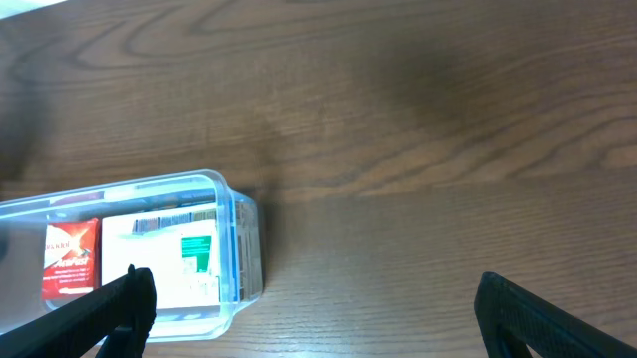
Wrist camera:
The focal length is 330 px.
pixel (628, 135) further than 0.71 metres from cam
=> No
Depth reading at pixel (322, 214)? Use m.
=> 0.339
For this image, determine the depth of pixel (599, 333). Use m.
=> 0.062
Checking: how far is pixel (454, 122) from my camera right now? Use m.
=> 0.327
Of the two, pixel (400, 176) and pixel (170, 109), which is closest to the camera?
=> pixel (400, 176)
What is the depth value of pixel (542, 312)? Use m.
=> 0.070
